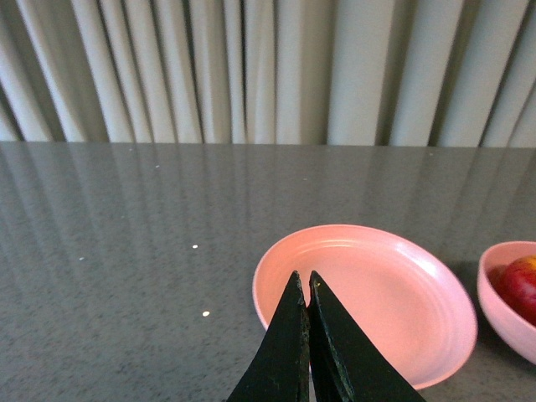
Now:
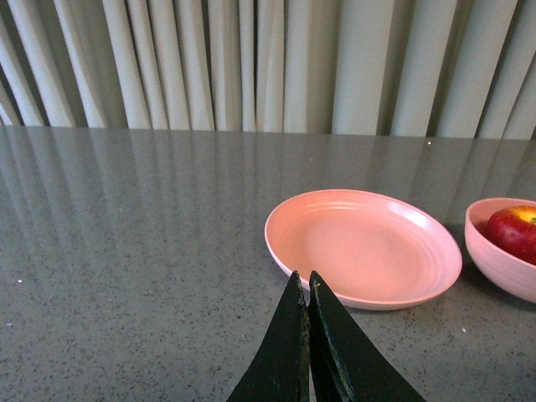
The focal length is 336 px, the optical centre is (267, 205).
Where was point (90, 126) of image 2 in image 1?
[69, 140]
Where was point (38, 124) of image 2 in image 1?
[13, 139]
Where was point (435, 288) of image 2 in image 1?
[447, 360]
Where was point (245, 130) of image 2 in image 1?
[235, 142]
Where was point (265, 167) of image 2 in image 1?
[255, 189]
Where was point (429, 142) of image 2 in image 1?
[431, 153]
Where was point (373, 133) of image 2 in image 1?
[372, 143]
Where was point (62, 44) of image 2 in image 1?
[31, 52]
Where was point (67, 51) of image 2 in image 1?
[37, 59]
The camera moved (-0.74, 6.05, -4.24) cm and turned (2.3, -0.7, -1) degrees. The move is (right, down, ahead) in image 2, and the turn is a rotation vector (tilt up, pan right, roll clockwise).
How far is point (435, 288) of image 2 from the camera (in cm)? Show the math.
In image 1: (447, 360)
Lens distortion: small
Corrected for the turn = (447, 360) rotated by (-2.3, 0.7, 1) degrees = (453, 381)
Disparity in y = 381 - 288 = 93 px
Pixels from centre = 381 - 205 = 176 px
Depth = (focal length * move down - pixels from centre * move ahead) / disparity = (336 * 6.05 - 176 * (-4.24)) / 93 = (2032.8 - (-746.24)) / 93 = 2779.04 / 93 = 29.9 cm
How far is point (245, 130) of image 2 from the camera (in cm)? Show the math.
In image 1: (235, 142)
Lens distortion: small
Corrected for the turn = (235, 142) rotated by (-2.3, 0.7, 1) degrees = (240, 155)
Disparity in y = 155 - 130 = 25 px
Pixels from centre = 155 - 205 = -50 px
Depth = (focal length * move down - pixels from centre * move ahead) / disparity = (336 * 6.05 - (-50) * (-4.24)) / 25 = (2032.8 - 212) / 25 = 1820.8 / 25 = 72.8 cm
